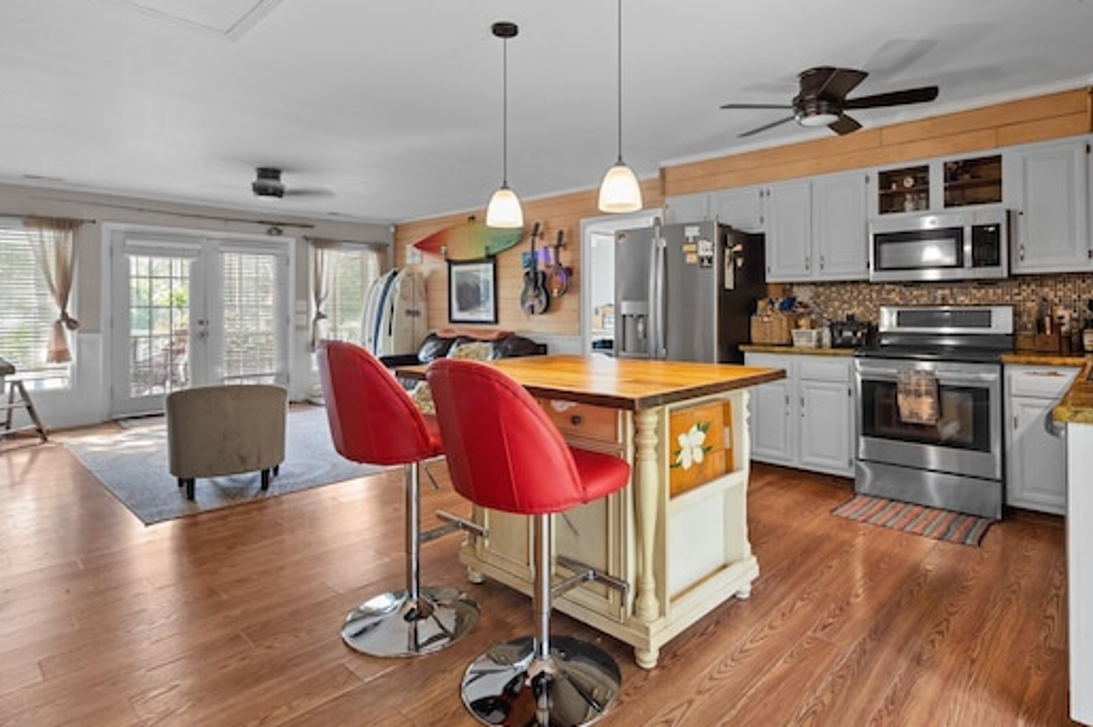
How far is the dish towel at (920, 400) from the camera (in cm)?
366.0
